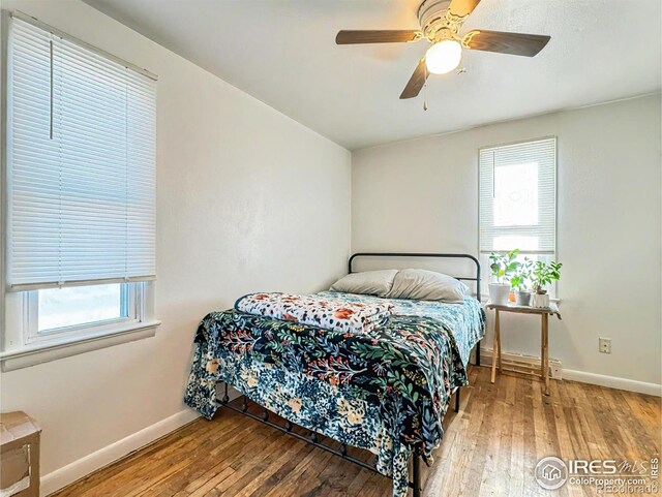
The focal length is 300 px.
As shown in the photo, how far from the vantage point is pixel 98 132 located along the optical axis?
154 centimetres

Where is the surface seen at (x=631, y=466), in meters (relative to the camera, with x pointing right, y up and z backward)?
(1.63, -1.18, -1.61)

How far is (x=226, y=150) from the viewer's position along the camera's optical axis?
2.23 m

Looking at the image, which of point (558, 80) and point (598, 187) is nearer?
point (558, 80)

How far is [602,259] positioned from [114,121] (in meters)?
3.75

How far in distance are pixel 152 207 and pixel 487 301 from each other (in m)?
3.07

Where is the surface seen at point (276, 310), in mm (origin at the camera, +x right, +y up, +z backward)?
(-329, -376, -1802)

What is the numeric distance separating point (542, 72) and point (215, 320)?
2.84m

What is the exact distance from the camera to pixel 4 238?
127cm

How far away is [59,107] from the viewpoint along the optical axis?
4.62 ft

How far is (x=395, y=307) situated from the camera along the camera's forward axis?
8.05 feet

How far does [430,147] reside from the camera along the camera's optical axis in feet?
11.0

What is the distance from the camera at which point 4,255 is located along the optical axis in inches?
50.0

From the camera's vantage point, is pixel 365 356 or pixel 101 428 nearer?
pixel 365 356

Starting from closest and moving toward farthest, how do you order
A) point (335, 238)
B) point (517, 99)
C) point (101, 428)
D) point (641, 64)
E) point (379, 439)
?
point (379, 439) < point (101, 428) < point (641, 64) < point (517, 99) < point (335, 238)

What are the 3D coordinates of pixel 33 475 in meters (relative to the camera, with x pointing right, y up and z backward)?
(-1.17, -0.89, -1.17)

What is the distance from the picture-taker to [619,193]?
8.28 ft

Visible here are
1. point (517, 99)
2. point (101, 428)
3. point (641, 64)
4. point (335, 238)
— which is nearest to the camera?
point (101, 428)

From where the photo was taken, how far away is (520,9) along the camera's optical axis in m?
1.55

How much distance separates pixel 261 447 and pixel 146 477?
58 centimetres

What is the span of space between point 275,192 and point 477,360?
2.59 metres

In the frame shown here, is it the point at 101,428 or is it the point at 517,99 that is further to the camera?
the point at 517,99

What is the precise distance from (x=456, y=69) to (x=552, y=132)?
139cm
